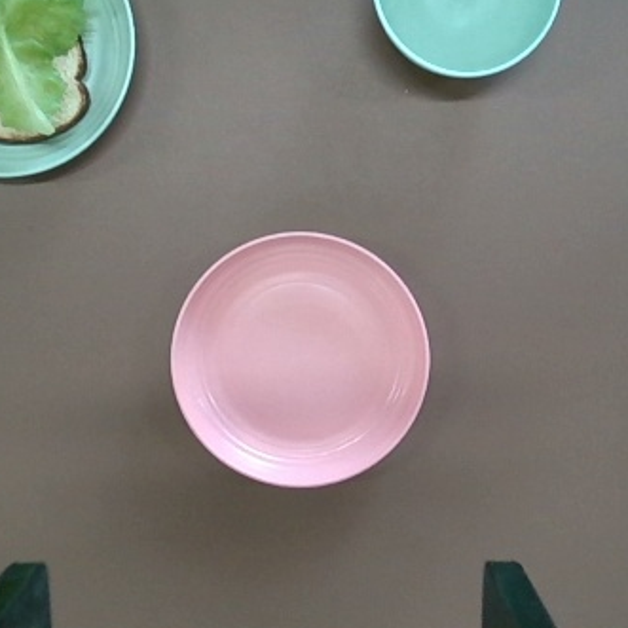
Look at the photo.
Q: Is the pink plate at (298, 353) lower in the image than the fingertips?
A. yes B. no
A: B.
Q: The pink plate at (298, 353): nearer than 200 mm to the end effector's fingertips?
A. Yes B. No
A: B.
